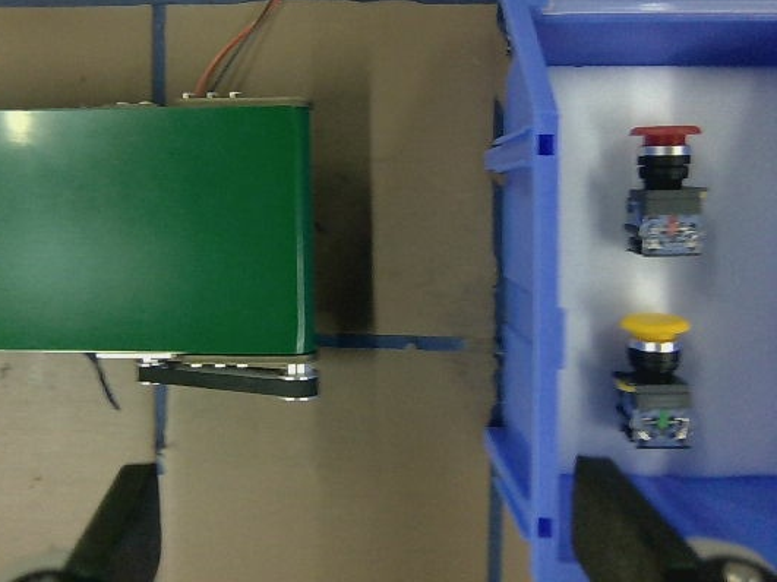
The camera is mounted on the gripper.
- lateral and vertical gripper move to the blue bin located at (616, 56): 18 centimeters right, 14 centimeters up.
- sideways offset of the yellow button located at (648, 326) from fingertips: 19 centimeters right.
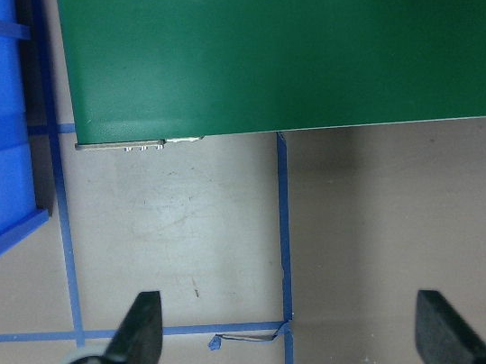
- sideways offset of the blue bin located at (4, 215) from fingertips: 25 centimeters left.
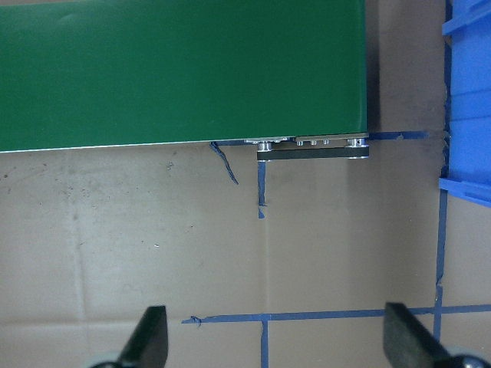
- sideways offset of the blue bin located at (468, 182) from fingertips: 24 centimeters right.
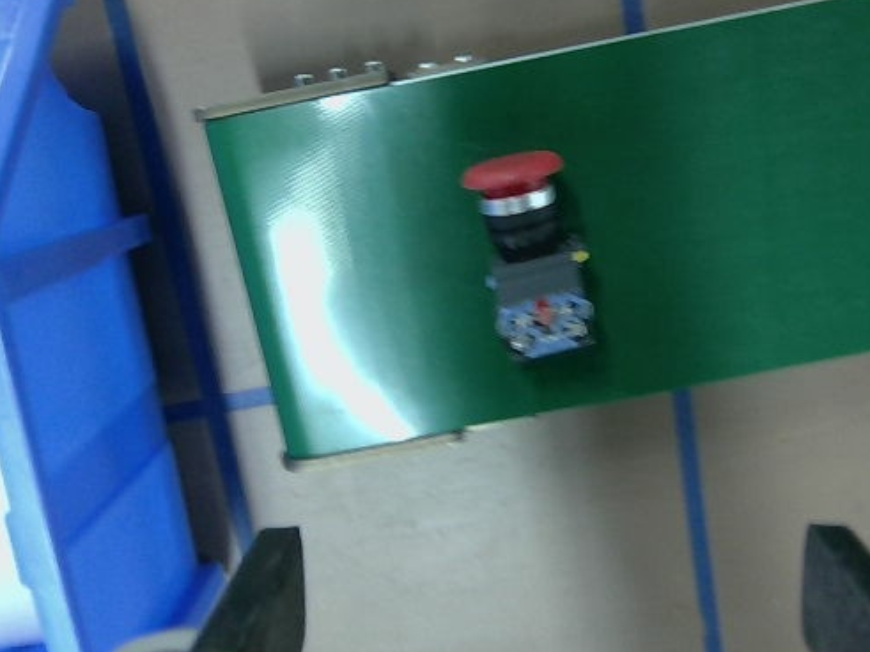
- sideways offset of the blue bin located at (41, 240) from fingertips: 19 centimeters left.
